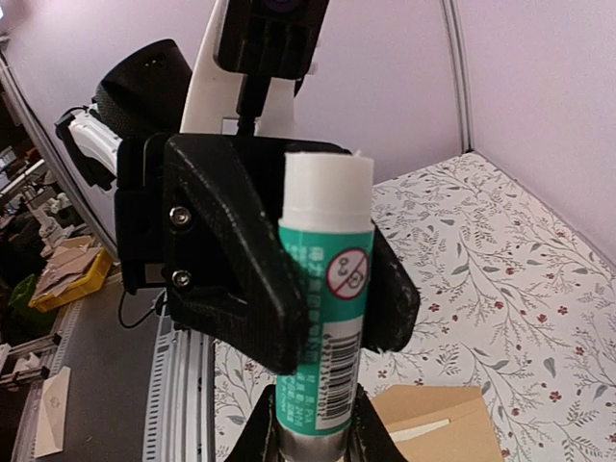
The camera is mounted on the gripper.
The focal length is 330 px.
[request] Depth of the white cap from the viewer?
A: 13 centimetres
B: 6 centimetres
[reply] B
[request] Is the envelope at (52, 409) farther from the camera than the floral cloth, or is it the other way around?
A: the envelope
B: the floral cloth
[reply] A
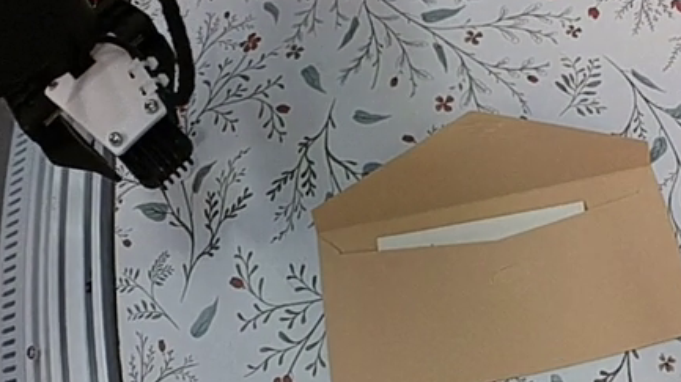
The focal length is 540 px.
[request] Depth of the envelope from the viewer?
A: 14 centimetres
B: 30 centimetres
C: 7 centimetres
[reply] B
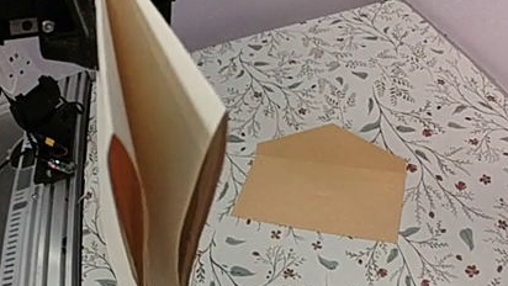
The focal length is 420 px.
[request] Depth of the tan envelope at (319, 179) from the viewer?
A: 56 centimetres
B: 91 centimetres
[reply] A
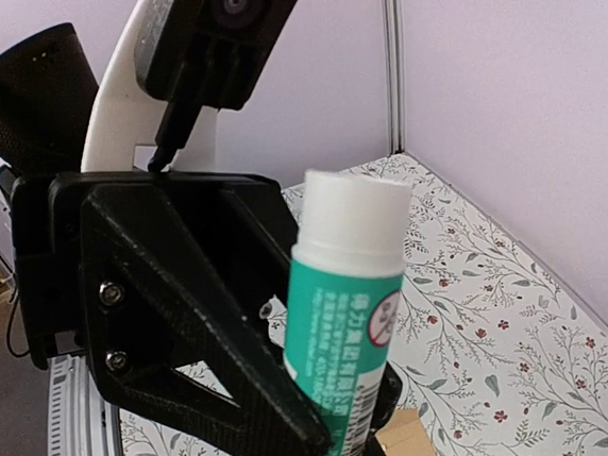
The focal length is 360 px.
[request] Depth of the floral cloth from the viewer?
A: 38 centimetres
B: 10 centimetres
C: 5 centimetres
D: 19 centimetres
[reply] A
